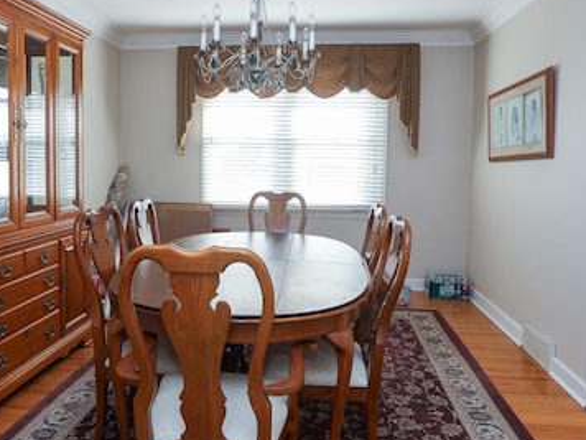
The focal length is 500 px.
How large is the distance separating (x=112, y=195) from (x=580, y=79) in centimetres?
376

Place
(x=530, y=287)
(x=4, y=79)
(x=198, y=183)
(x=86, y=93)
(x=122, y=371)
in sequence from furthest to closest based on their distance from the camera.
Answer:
(x=198, y=183), (x=86, y=93), (x=530, y=287), (x=4, y=79), (x=122, y=371)

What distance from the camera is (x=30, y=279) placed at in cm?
262

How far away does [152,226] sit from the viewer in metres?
2.97

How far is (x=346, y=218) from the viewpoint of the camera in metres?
4.78

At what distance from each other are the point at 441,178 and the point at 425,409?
2636 millimetres

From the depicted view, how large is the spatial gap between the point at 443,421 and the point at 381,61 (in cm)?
313

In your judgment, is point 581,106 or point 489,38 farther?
point 489,38

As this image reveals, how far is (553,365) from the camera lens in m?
2.99

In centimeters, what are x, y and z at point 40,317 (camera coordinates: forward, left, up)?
(275, 141, -54)

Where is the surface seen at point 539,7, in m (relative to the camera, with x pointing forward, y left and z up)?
(3.19, -1.59, 1.38)

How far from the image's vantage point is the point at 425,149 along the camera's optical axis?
4.69m

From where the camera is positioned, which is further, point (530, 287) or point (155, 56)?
point (155, 56)

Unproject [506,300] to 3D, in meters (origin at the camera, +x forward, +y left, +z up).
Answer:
(3.78, -1.58, -0.59)

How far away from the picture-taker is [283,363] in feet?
6.21

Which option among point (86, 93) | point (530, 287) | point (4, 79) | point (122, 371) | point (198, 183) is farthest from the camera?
point (198, 183)

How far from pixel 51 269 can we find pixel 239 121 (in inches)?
95.6

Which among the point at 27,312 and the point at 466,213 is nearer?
the point at 27,312

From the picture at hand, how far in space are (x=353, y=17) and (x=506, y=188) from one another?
1.84 meters

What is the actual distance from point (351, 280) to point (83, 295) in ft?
6.60

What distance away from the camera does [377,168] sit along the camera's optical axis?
4731mm

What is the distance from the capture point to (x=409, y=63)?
4.48 meters

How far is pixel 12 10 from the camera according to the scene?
2401 mm
